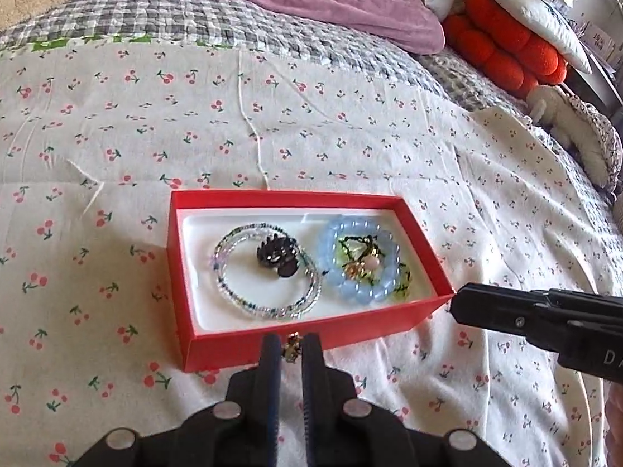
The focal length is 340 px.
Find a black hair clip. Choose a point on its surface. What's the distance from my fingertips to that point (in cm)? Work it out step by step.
Where the fingertips would meet: pixel (288, 346), depth ≈ 13.1 cm
Black hair clip: pixel (277, 251), depth ≈ 19.8 cm
Forward = object depth − fingertip depth = 19.8 − 13.1 = 6.7 cm
Right of the fingertips ≈ -0.7 cm
Down from the fingertips ≈ -3.8 cm
Distance = √(forward² + right² + down²) = √(6.7² + (-0.7)² + (-3.8)²) = 7.7 cm
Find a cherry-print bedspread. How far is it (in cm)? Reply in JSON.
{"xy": [17, 312], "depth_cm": 16.2}
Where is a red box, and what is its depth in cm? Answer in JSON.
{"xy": [215, 350], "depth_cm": 16.5}
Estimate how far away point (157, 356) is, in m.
0.180
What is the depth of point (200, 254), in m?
0.192
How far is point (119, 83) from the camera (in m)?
0.286
